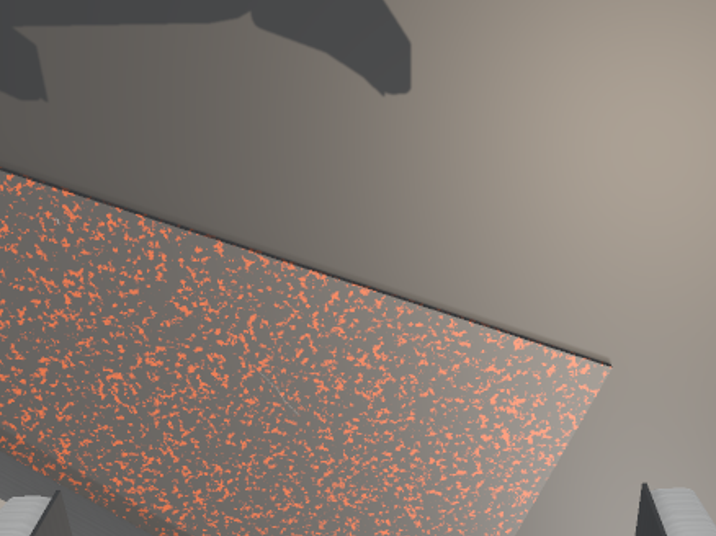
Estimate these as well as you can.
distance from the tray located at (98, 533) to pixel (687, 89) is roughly 22.7 cm
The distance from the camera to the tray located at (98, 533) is 27.3 cm.
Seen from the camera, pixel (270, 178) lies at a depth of 22.6 cm.
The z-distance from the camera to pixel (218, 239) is 23.4 cm.
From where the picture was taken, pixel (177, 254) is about 23.6 cm away.
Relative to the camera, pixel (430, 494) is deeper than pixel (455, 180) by 5.0 cm.
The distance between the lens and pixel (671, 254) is 22.9 cm.
